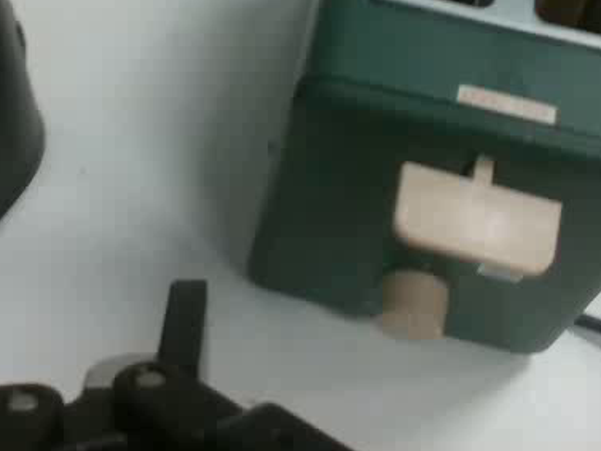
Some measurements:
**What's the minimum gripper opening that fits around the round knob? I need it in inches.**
1.0 in

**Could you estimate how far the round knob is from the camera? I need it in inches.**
14.5 in

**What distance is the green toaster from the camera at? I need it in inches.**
11.7 in

